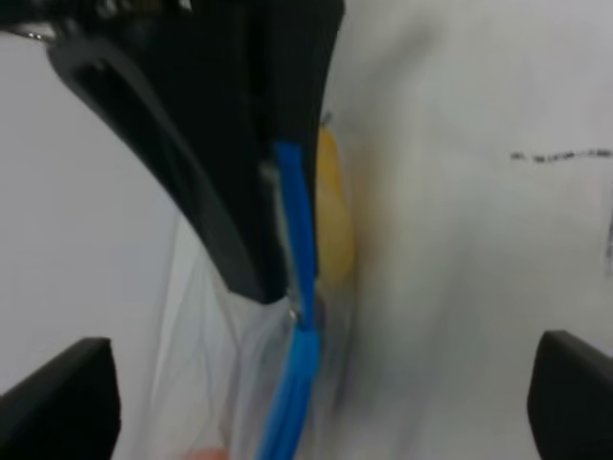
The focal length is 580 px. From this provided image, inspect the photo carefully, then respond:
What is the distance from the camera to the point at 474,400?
8.95 inches

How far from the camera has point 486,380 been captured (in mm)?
224

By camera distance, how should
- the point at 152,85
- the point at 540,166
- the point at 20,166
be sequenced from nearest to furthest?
1. the point at 152,85
2. the point at 540,166
3. the point at 20,166

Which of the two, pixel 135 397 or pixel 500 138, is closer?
pixel 500 138

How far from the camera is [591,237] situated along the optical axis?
0.198m

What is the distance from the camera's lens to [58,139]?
1.567 feet

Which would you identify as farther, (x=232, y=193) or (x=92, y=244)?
(x=92, y=244)

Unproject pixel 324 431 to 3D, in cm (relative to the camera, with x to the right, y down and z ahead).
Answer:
(0.9, 10.4, 29.8)

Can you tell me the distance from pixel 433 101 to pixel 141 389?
347mm

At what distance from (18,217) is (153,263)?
0.112 meters

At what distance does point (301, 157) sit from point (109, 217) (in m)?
0.379

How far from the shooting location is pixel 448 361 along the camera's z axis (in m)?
0.239

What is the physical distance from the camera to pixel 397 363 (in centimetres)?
26.1

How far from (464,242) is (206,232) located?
126mm

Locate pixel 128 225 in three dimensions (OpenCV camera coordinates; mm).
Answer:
(-144, -1, 477)

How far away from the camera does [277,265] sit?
0.142 meters

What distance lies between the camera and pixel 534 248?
0.214 metres

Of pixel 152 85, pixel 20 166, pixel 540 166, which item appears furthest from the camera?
pixel 20 166

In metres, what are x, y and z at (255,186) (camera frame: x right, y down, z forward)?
(-0.011, -0.009, 0.131)

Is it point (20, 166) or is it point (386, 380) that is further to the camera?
point (20, 166)

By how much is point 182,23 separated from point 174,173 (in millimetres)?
47

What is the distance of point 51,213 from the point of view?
1.547ft

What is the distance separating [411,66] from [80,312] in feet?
1.100
